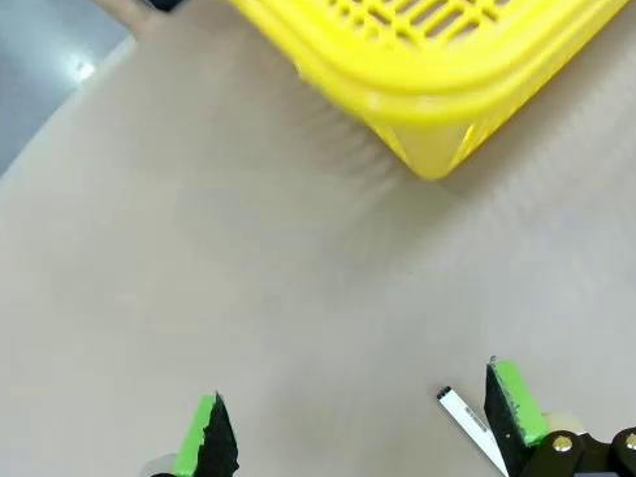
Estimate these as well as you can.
What's the as-the-crow-flies distance from the spot at pixel column 226, row 204 to the spot at pixel column 464, row 324? In m, please. A rough figure will do.
0.16

the depth at the spot at pixel column 393, row 235? In m, please. A rough figure will do.
0.27

Checking: how far is the spot at pixel column 226, row 204 from my camera right now? In m, please. A rough figure will do.
0.29

I'd like the distance from the camera to the spot at pixel column 304, row 367. In m, please. A rough figure will do.
0.27

How far back from the lens is the spot at pixel column 527, row 148? In m, please. A rough figure will do.
0.26

